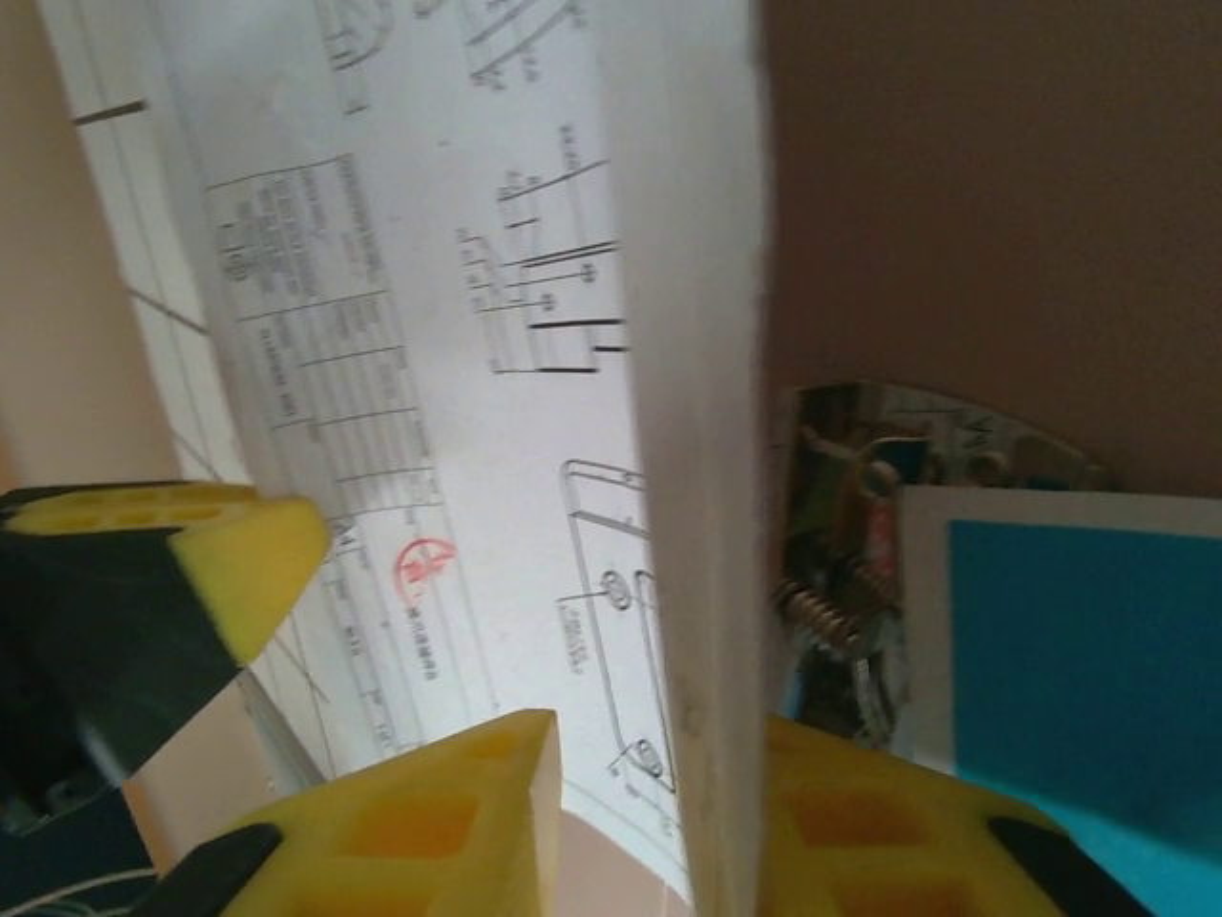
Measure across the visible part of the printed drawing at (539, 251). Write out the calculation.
Physical size: about 3.4 cm
Edge pixels: (528, 174), (556, 371)
Apparent size = sqrt((556 - 528)^2 + (371 - 174)^2) = 199 px
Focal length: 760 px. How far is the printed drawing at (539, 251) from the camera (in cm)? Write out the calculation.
Distance from the camera = focal length * physical size / apparent size = 760 * 3.4 / 199 = 13.0 cm
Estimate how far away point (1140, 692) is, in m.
0.075
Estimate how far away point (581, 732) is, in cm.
17.9
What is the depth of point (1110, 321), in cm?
7.2
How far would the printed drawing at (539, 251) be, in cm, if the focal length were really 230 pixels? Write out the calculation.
Distance from the camera = focal length * physical size / apparent size = 230 * 3.4 / 199 = 3.9 cm
